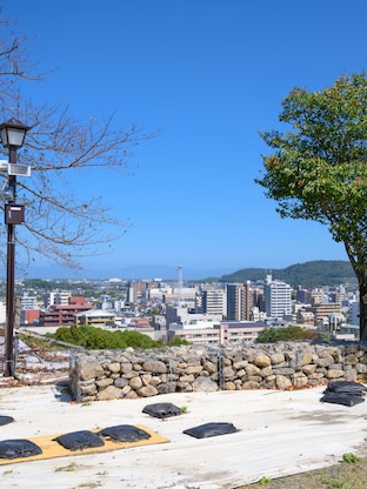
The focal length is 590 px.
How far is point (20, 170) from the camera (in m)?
9.184
